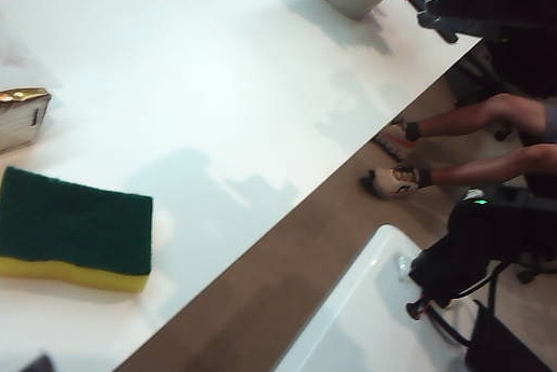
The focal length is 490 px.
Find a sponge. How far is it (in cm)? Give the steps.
Location: (57, 230)
Edge pixels: (62, 279), (83, 185)
Span in pixels = √((83 - 62)² + (279 - 185)²) = 96 px
Actual span ≈ 6.7 cm
Distance from the camera = focal length · actual span / span in pixels = 490 · 6.7 / 96 = 34.2 cm
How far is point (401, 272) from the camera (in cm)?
55.9
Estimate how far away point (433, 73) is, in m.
1.029
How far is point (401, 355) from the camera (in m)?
0.478
